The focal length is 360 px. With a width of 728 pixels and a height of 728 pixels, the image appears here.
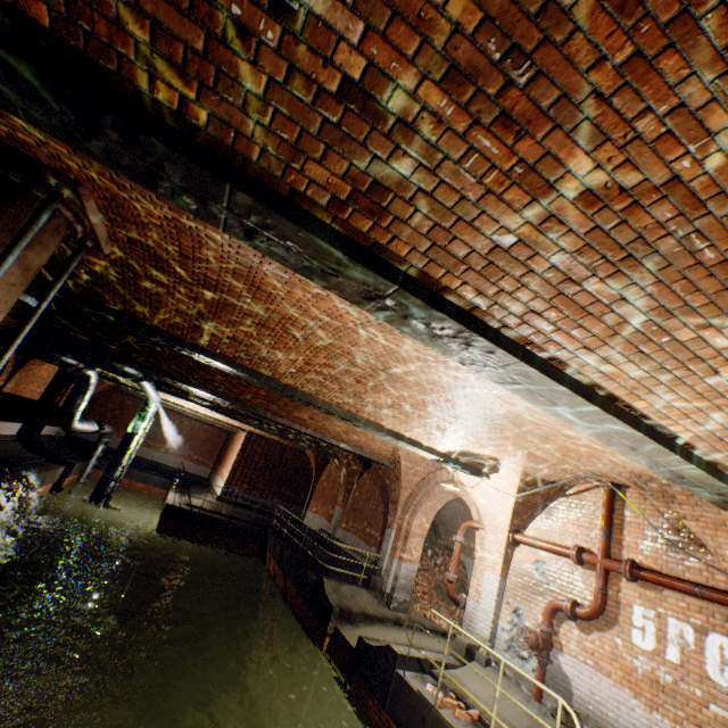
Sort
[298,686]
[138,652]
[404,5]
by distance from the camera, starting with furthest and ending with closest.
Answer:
[138,652]
[298,686]
[404,5]

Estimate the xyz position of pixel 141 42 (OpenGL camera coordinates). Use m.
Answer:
(-1.10, 1.58, -1.79)

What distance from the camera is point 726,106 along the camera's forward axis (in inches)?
59.1

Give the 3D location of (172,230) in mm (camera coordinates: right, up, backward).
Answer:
(-1970, 1374, -3742)

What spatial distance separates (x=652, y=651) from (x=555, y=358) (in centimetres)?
635

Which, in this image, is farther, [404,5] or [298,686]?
[298,686]

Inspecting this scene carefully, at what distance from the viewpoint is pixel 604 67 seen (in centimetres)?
150

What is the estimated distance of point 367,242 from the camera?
252cm

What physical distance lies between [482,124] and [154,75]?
5.64ft

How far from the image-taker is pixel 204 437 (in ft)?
94.7

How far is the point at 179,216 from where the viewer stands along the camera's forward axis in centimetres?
327

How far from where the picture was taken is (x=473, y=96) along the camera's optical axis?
1690mm

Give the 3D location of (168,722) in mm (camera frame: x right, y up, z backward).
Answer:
(-6033, -11099, -11258)

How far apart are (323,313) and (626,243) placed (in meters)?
3.06

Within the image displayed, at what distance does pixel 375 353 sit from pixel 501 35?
12.7 ft

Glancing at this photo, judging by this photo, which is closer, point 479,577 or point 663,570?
point 663,570

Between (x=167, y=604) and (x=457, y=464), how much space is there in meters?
15.4

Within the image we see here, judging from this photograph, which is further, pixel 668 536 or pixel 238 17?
pixel 668 536

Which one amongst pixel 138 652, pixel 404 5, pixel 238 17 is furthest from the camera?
pixel 138 652

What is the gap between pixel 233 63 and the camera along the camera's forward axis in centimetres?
179

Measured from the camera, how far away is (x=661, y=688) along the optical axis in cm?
571

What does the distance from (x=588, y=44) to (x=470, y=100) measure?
474mm

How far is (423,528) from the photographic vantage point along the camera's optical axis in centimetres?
1285
